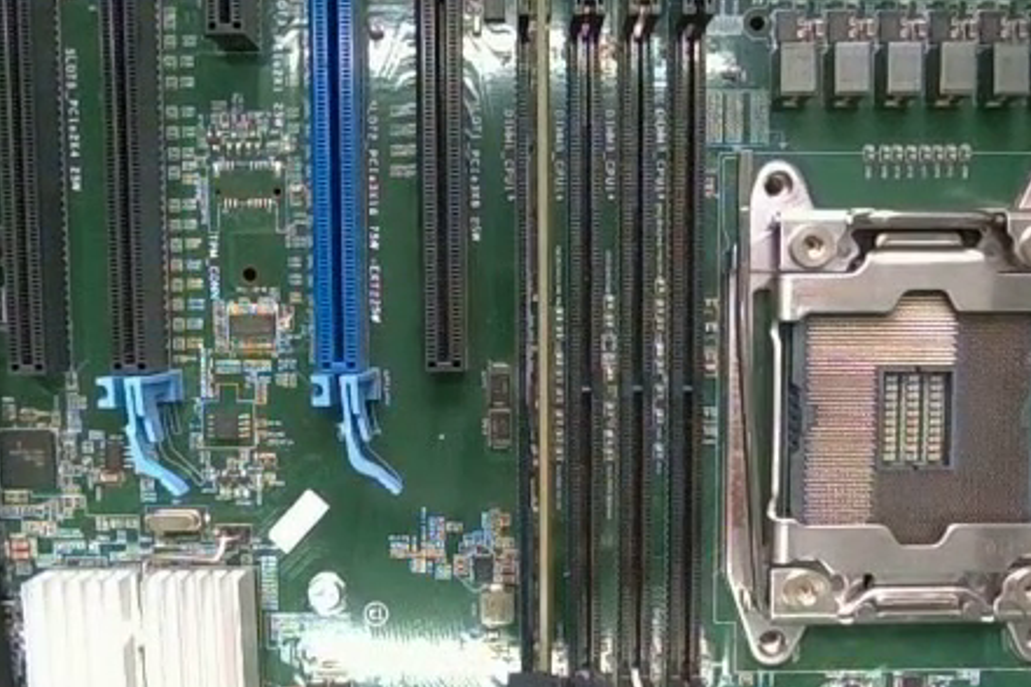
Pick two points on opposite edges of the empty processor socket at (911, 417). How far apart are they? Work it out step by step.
True size ≈ 8.3 cm
Opposite edges: (911, 213), (911, 620)
Size in pixels = 620 - 213 = 407 px
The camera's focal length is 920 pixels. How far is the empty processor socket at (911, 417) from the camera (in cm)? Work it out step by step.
Distance from the camera = focal length · true size / size in pixels = 920 · 8.3 / 407 = 18.8 cm
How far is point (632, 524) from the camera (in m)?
0.189
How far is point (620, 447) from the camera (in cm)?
18.9
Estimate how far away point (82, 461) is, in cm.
19.1
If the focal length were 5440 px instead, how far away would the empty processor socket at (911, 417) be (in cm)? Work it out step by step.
Distance from the camera = focal length · true size / size in pixels = 5440 · 8.3 / 407 = 110.9 cm
